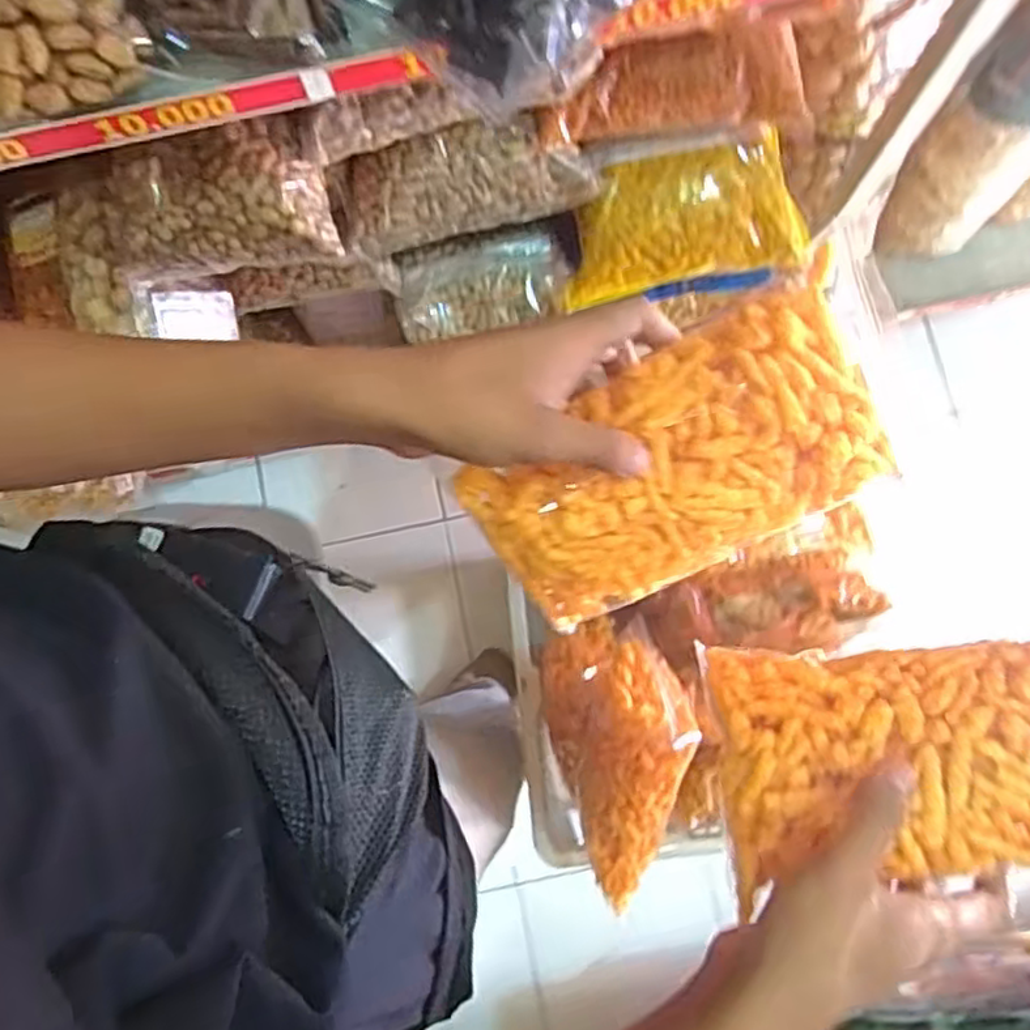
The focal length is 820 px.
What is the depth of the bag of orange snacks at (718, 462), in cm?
38.0
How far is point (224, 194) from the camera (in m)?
0.691
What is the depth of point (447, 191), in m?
0.768
